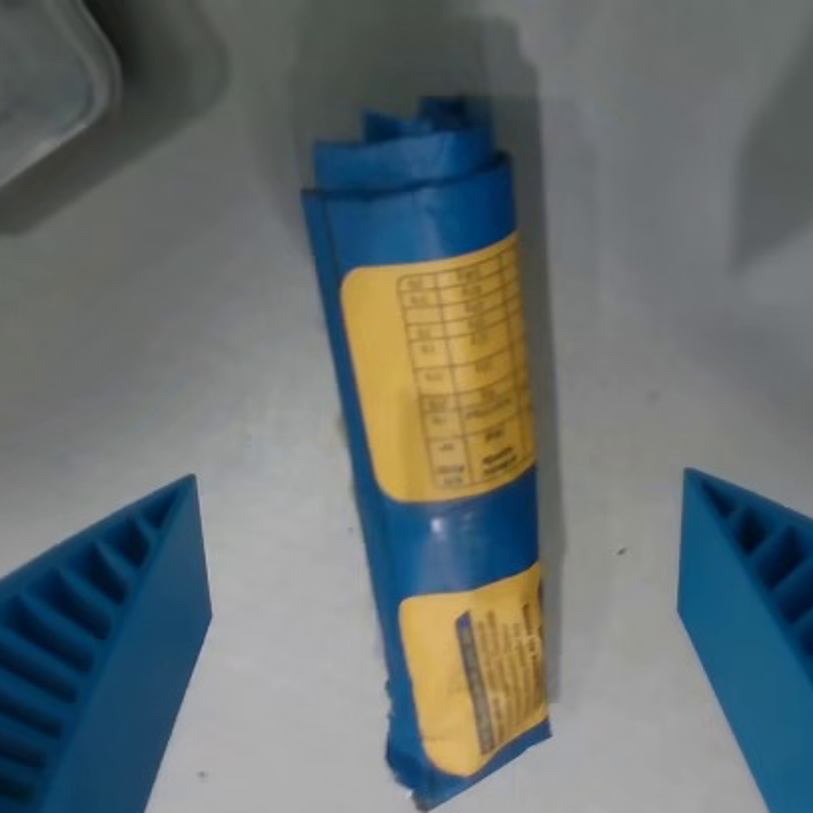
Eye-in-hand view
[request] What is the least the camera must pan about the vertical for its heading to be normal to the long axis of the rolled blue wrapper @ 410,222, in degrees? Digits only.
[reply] 83
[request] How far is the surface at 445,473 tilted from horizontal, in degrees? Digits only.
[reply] 4
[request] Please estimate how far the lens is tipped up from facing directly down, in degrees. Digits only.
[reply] 22
